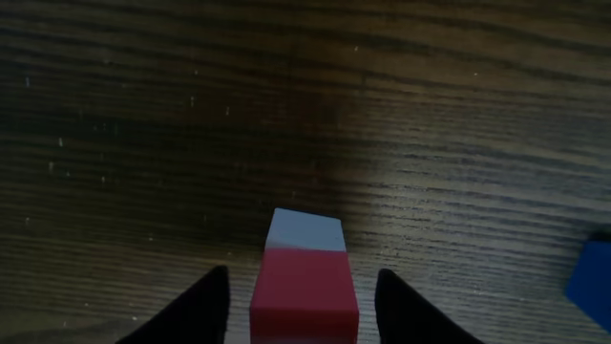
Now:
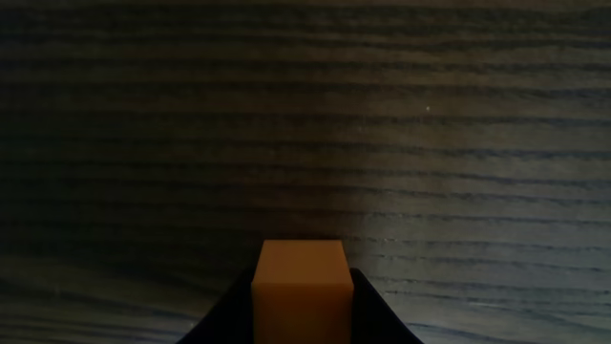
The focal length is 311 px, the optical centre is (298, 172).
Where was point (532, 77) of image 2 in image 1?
out of view
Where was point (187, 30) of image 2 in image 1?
out of view
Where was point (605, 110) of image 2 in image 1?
out of view
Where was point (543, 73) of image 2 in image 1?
out of view
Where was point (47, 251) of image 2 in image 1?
out of view
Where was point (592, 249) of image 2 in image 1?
out of view
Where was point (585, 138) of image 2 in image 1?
out of view
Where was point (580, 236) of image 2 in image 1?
out of view
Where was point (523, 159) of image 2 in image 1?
out of view
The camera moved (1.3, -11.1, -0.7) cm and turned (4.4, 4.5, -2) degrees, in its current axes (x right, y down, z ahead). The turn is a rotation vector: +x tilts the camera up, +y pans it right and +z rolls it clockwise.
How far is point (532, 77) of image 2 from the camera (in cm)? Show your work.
Same point in image 1: out of view, so can't triangulate
Estimated depth ~ 10.1 cm
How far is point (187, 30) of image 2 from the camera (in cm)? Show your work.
Same point in image 1: out of view, so can't triangulate
Estimated depth ~ 9.2 cm
